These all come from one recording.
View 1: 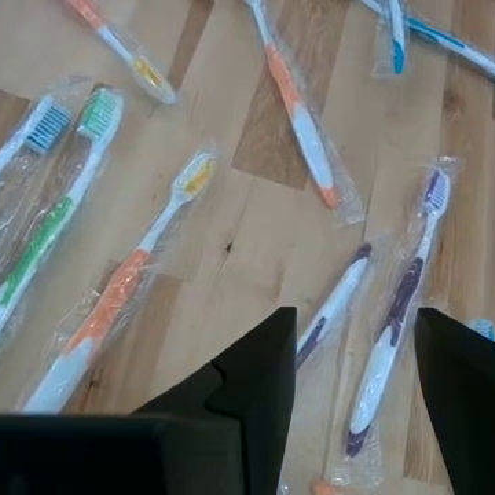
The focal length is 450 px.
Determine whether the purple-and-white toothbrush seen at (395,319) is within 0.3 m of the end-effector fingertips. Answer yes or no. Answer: yes
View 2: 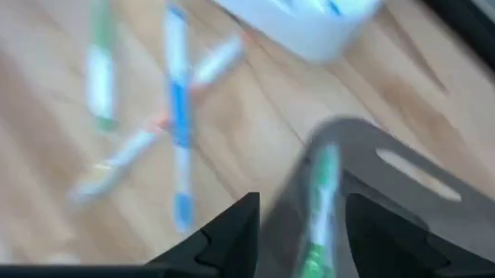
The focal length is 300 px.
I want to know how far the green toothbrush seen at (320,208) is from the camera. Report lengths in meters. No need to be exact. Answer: 0.24 m
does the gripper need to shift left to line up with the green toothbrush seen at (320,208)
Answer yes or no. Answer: no
